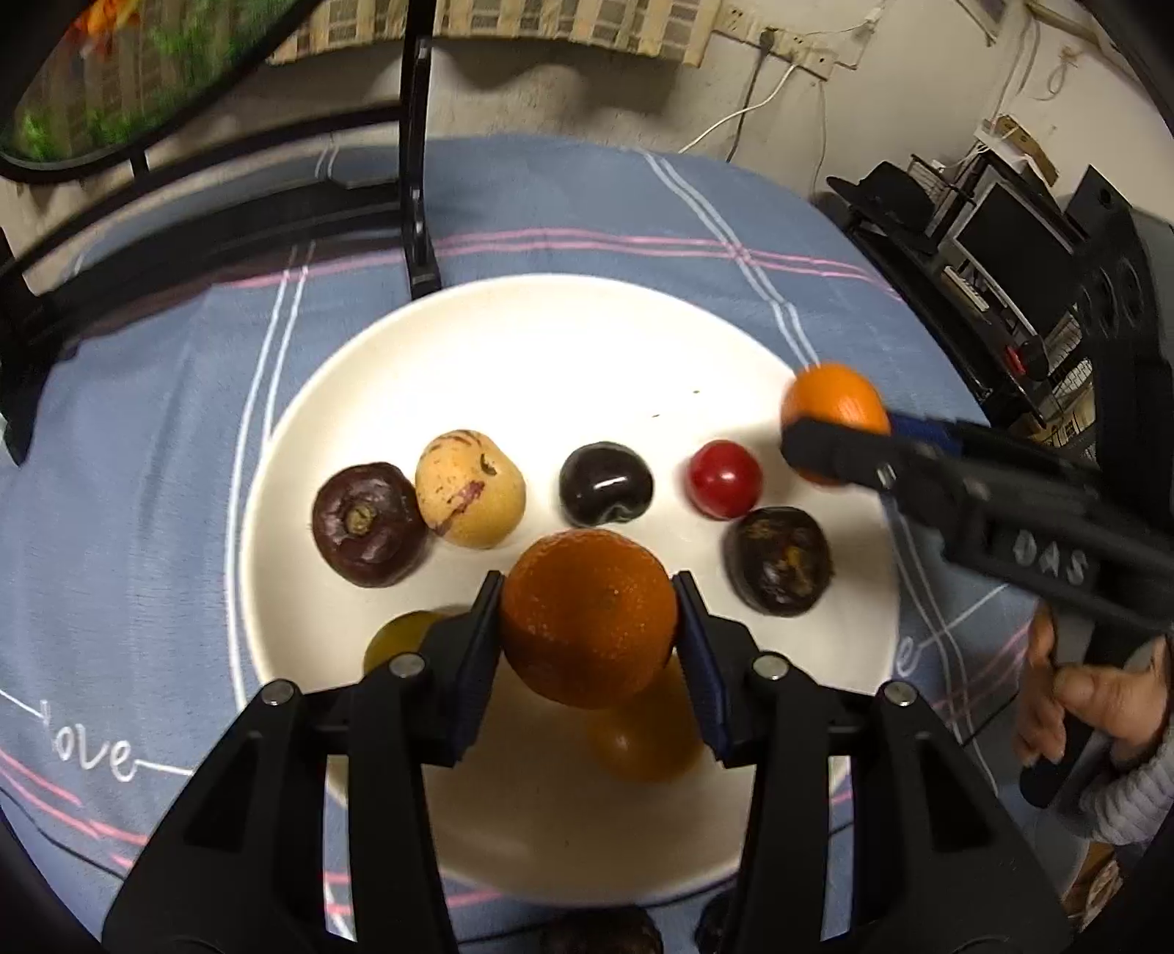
Prompt: Passing an item from the spot of the large tan fruit at (470, 492) to the spot of the red tomato at (723, 478), which image direction does it move: right or left?
Response: right

Prompt: Suppose a robot labels objects in order along a horizontal pass, and the large tan fruit at (470, 492) gets an earlier label than the red tomato at (723, 478). Did it start at the right or left?
Response: left

